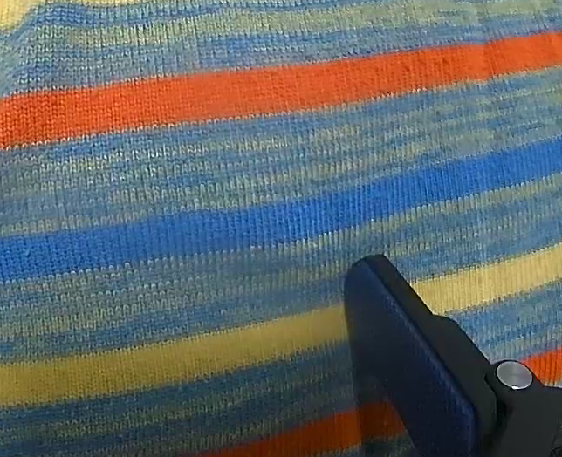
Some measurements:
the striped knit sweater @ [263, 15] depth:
11.0 centimetres
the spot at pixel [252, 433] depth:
10.2 centimetres
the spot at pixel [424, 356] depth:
8.7 centimetres
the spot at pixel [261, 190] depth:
10.6 centimetres
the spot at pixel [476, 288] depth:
11.7 centimetres
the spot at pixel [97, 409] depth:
9.4 centimetres
